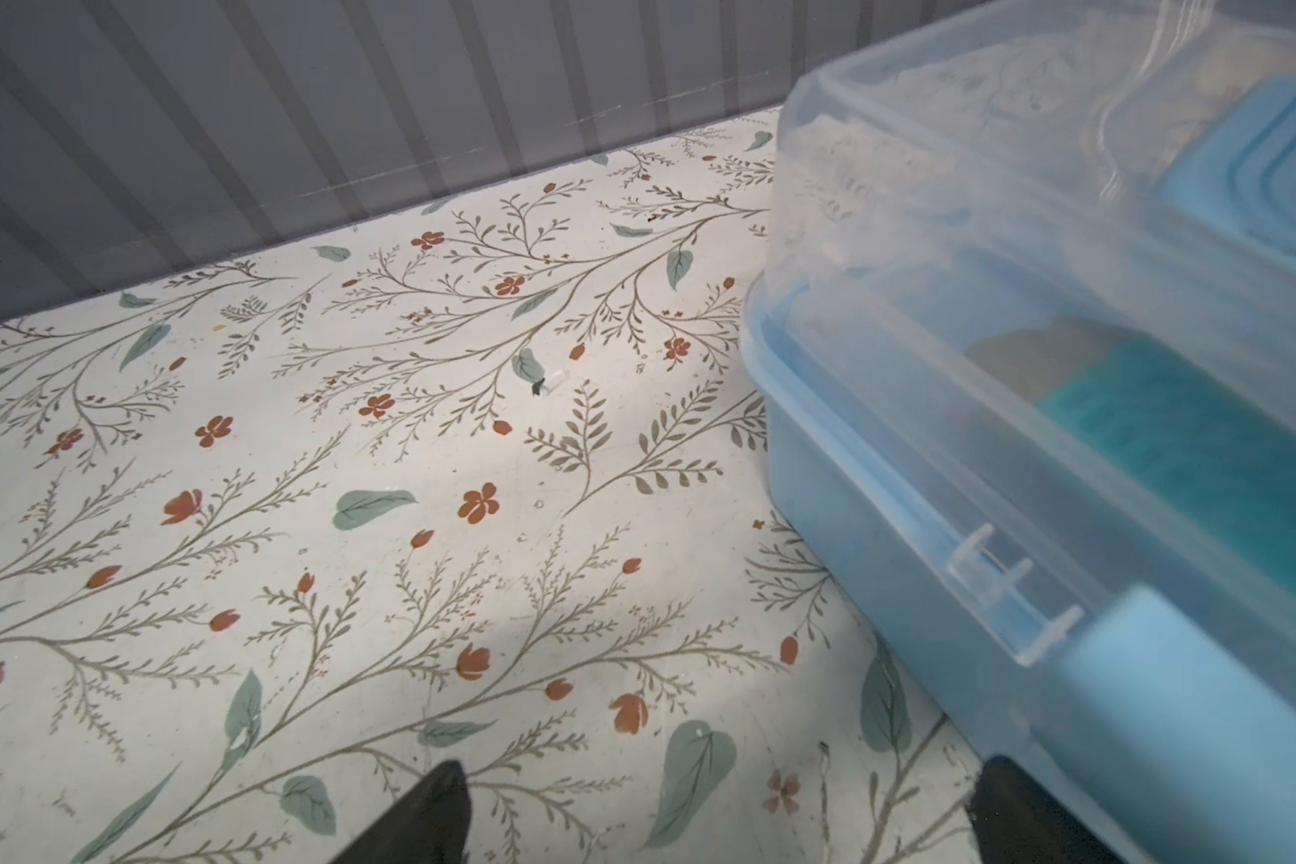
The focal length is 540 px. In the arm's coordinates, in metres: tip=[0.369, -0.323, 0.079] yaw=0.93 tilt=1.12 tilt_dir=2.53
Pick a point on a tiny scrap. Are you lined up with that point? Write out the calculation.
Tiny scrap: pixel (549, 385)
Where the gripper would land if lowered vertically: (733, 841)
Error right in the picture ≈ -0.080 m
Error up in the picture ≈ 0.165 m
Picture right, in the arm's axes = (cos(yaw), sin(yaw)) = (cos(0.93), sin(0.93)) = (0.598, 0.802)
Picture up, in the arm's axes = (-sin(yaw), cos(yaw)) = (-0.802, 0.598)
Move = error right × picture right + error up × picture up = -0.080 × (0.598, 0.802) + 0.165 × (-0.802, 0.598) = (-0.180, 0.035) m
Goal = tip + move = (0.369, -0.323) + (-0.180, 0.035) = (0.189, -0.288) m
Distance to move = √((-0.180)² + 0.035²) = 0.183 m
Lined up (within 0.02 m)? 0.183 ≥ 0.02, so no
